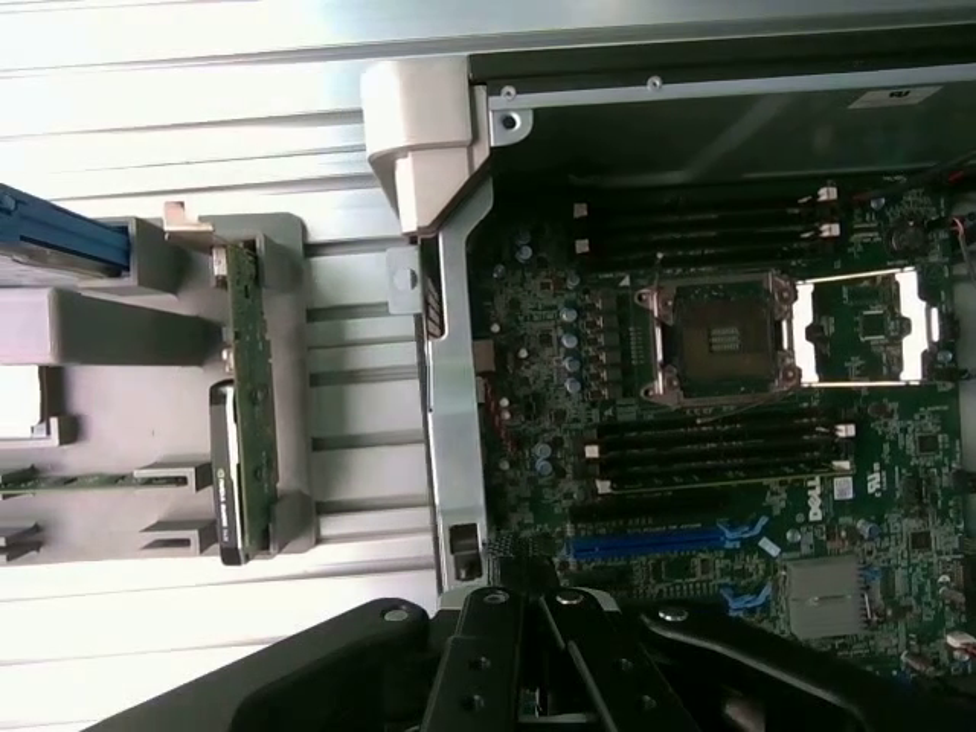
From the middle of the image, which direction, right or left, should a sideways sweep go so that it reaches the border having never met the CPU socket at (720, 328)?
Left
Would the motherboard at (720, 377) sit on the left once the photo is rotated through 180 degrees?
Yes
